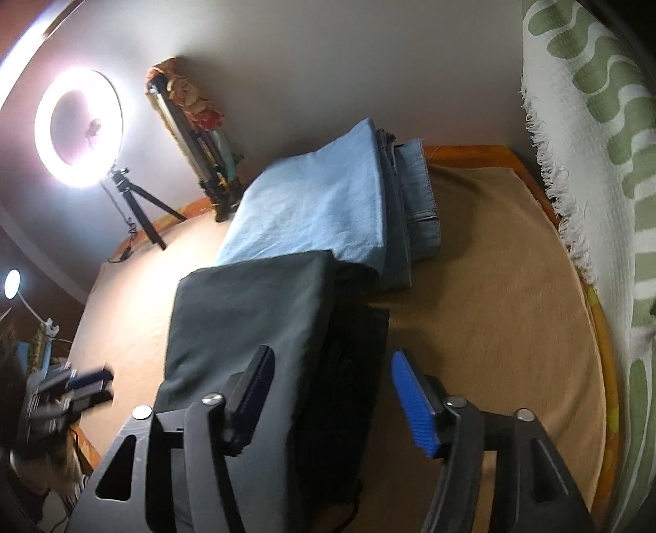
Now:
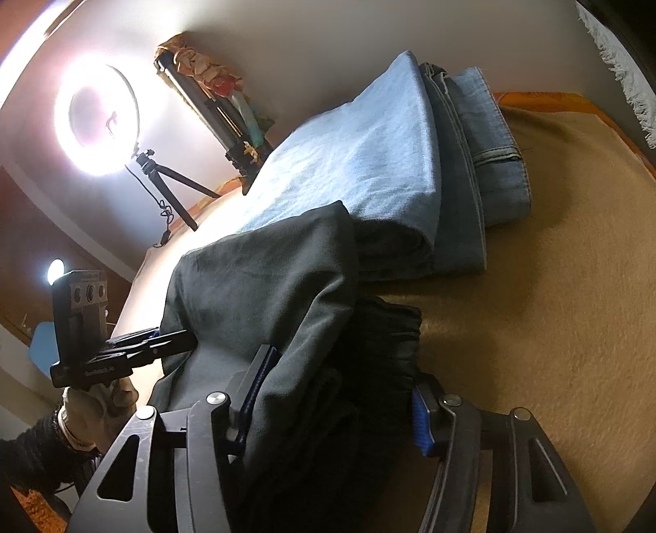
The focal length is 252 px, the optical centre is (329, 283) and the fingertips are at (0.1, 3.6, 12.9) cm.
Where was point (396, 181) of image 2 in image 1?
[360, 237]
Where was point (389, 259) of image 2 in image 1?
[352, 282]
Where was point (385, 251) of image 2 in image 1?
[350, 278]
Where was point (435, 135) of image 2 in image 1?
[385, 204]
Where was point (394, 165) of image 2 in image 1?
[356, 223]
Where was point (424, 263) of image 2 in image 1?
[374, 285]
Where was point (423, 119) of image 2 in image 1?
[378, 192]
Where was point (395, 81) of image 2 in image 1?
[356, 147]
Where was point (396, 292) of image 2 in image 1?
[353, 299]
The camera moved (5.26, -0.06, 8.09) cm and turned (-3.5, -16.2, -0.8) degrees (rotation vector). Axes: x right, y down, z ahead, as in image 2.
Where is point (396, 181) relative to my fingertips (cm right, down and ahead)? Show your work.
Same point in image 1: (360, 237)
Lens distortion: too large to triangulate
Depth ≈ 11.9 cm
Right of the camera ≈ 3.4 cm
Down from the camera ≈ -5.3 cm
From the fingertips = (right, down, depth) - fingertips = (3.4, -5.3, 11.9) - (0.1, 3.6, 12.9) = (3.3, -8.9, -1.0) cm
Would closing now pinch that exact spot? no
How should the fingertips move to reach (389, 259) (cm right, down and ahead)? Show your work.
Same point in image 1: (352, 282)
Lens distortion: small
Corrected for the turn = (352, 282) rotated by (3.5, 16.2, 0.8) degrees = (428, 267)
Shift in x = 428 - 389 = 39 px
Pixels from centre = 428 - 329 = 99 px
Depth = (focal length · move right - pixels from centre · move ahead) / shift = (252 · 5.26 - 99 · 8.09) / 39 = (1325.52 - 800.91) / 39 = 524.61 / 39 = 13.5 cm
Right of the camera = (x - centre x) · depth / focal length = (389 - 329) · 13.5 / 252 = 3.2 cm
Down from the camera = (y - centre y) · depth / focal length = (259 - 283) · 13.5 / 252 = -1.3 cm
From the fingertips = (right, down, depth) - fingertips = (3.2, -1.3, 13.5) - (0.1, 3.6, 12.9) = (3.1, -4.9, 0.6) cm
Would closing now pinch that exact spot? no
